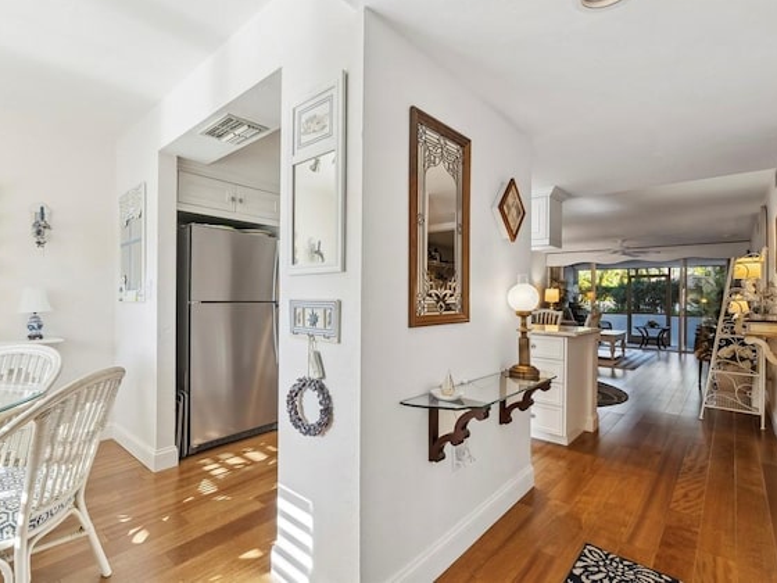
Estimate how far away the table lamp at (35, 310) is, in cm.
278.1
